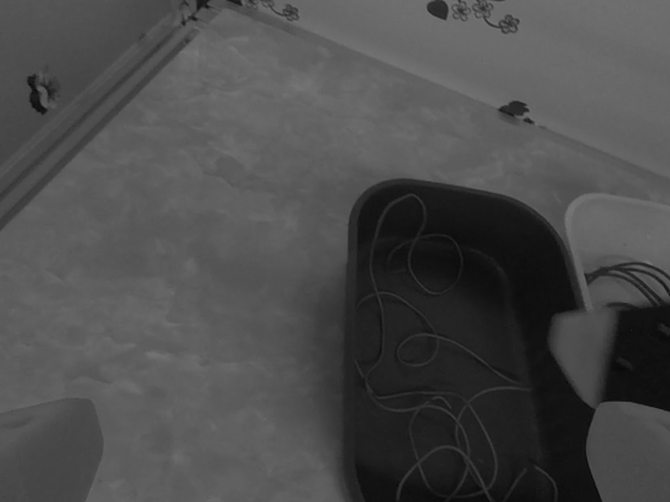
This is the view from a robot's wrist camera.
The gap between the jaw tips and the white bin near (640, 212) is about 41.3cm.
